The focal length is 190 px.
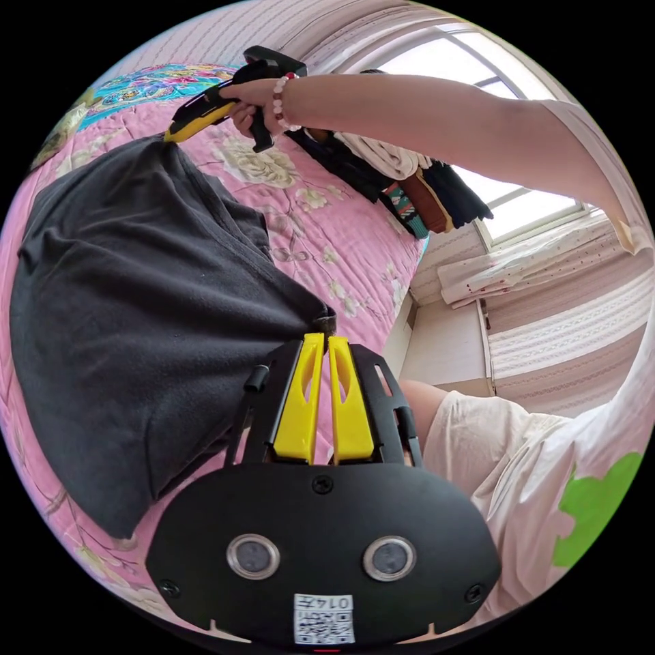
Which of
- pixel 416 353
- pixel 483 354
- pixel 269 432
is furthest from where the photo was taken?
pixel 416 353

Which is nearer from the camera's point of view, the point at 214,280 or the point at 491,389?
the point at 214,280

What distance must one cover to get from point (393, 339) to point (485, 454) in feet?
4.273

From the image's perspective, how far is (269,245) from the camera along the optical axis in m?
0.237

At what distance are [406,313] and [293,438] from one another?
184.8 cm

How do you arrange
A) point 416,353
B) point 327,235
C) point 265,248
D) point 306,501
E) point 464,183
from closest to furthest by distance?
point 306,501 < point 265,248 < point 327,235 < point 464,183 < point 416,353

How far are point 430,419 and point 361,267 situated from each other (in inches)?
12.56

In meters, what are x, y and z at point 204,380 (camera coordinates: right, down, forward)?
(-0.101, 0.038, 0.132)

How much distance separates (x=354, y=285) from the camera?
32.7 cm

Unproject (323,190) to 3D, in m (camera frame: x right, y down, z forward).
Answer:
(-0.017, -0.319, 0.360)

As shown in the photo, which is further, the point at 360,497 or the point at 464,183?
the point at 464,183

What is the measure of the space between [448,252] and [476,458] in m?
1.758

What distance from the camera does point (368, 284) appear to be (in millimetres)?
357

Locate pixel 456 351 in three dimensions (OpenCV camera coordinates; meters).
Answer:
(0.867, 0.127, 1.155)

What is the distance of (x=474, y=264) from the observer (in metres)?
1.291

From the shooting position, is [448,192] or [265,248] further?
[448,192]

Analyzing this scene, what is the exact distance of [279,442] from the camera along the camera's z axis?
0.203 feet

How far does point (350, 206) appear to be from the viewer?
413 millimetres

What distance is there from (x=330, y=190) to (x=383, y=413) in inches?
18.99

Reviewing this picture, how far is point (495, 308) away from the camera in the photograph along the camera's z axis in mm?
1360

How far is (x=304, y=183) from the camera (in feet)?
1.067

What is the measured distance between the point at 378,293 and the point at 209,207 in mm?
321

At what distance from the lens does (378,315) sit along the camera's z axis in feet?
1.156
